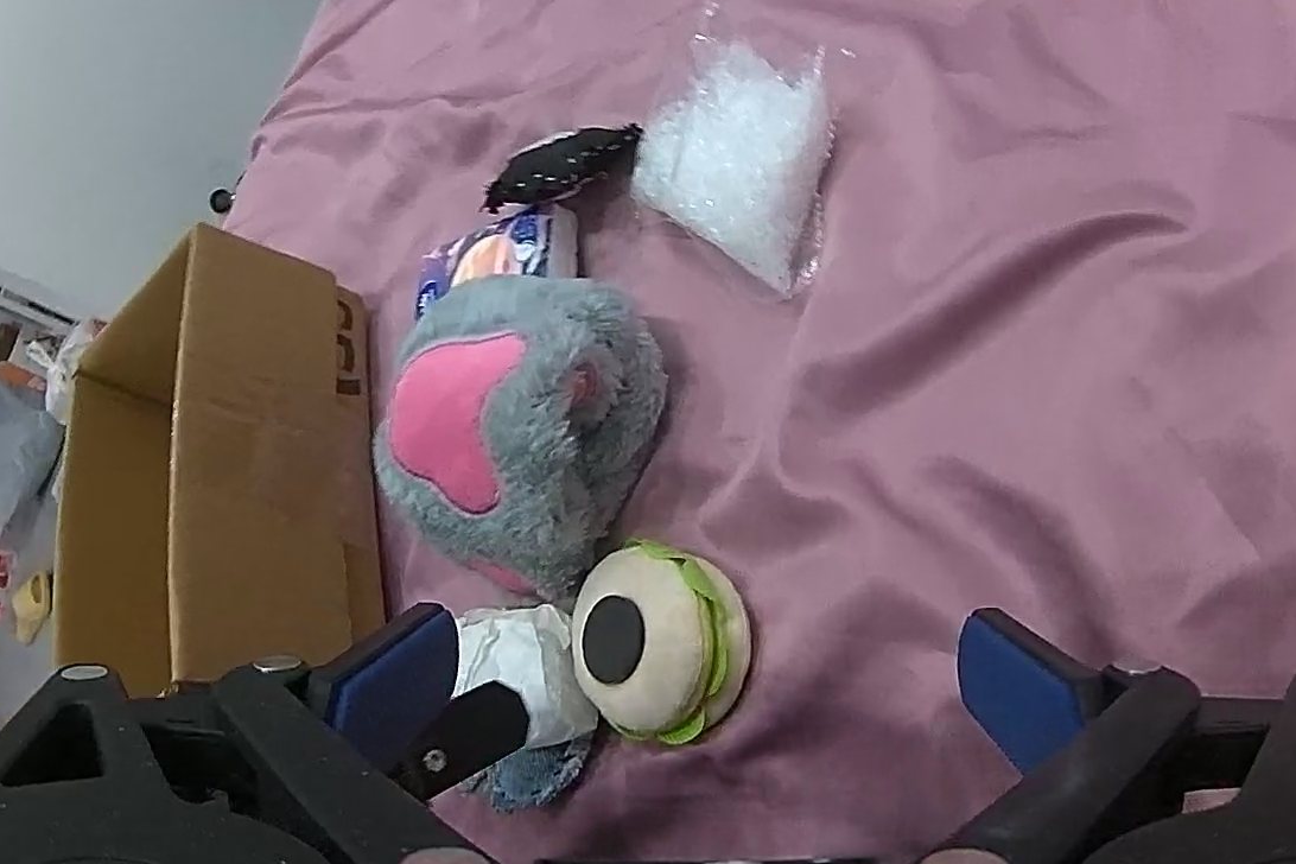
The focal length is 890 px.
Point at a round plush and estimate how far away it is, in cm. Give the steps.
Position in the image: (659, 645)
Endpoints: (628, 740), (691, 553)
Apparent size = √((691 − 628)² + (740 − 553)²) = 197 px
Actual size ≈ 5.2 cm
Depth = focal length × actual size / apparent size = 890 × 5.2 / 197 = 23.5 cm
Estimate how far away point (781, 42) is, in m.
0.29
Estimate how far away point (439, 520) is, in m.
0.24
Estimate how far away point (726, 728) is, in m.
0.22
